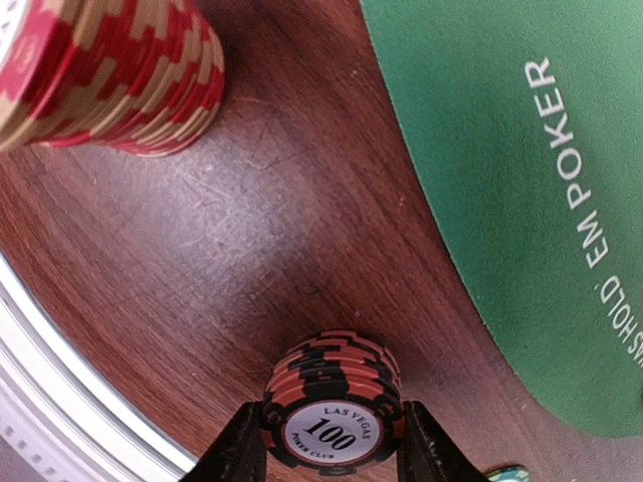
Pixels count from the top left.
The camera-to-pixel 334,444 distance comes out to eighty millimetres.
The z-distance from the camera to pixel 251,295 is ninety-six millimetres.
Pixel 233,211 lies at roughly ninety millimetres from the camera.
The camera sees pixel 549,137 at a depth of eighty-three millimetres.
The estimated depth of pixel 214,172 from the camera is eighty-eight millimetres.
